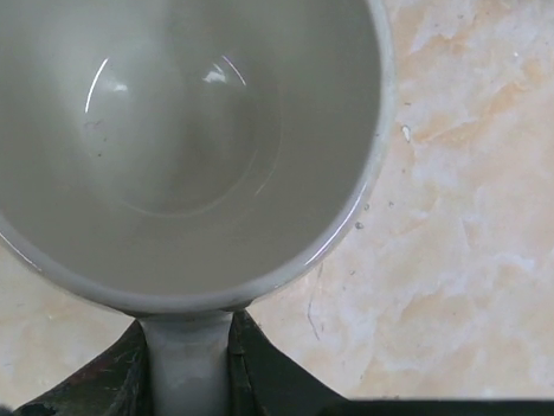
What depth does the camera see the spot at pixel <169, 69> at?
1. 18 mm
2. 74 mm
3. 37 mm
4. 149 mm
4.
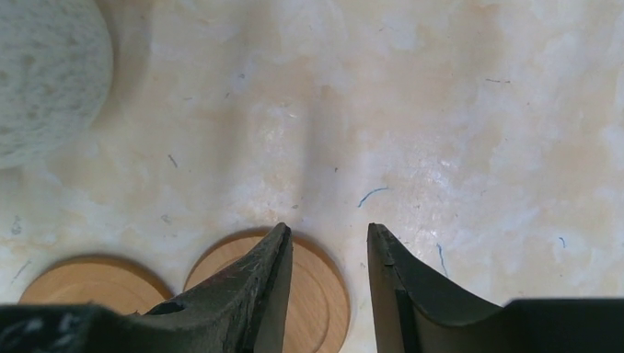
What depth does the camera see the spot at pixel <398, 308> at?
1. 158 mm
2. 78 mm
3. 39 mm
2.
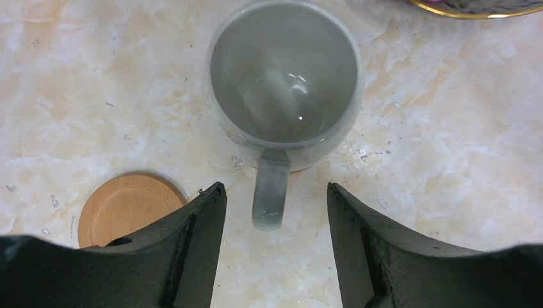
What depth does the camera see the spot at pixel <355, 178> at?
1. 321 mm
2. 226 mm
2.
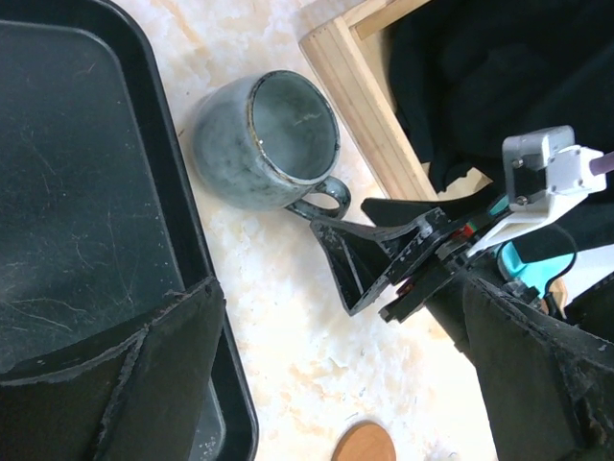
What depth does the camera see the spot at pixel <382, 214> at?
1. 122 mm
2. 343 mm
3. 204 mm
2.
